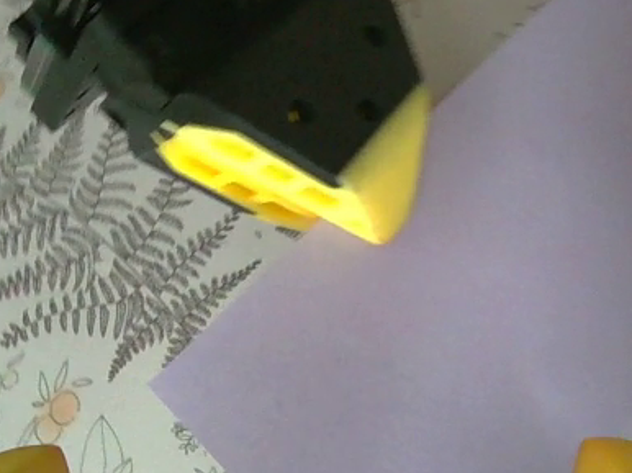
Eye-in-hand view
[request] whats closer to the camera the point at (33, 216) or the point at (362, 275)
[reply] Going with the point at (362, 275).
[request] Let me know the depth of the point at (72, 228).
[reply] Looks like 23.7 cm.
[request] Tell me which of the point at (346, 49) and the point at (10, 193) is more distant from the lens.
[reply] The farther one is the point at (10, 193).
[request] please estimate depth for the point at (33, 35)
[reply] The depth is 14.4 cm.
[request] Tell me the distance from the camera to the point at (408, 89).
[reply] Close to 14.6 cm.
[request] I need the actual distance from the point at (33, 216) to the point at (362, 275), not the on-screen one.
[reply] Just about 14.0 cm.
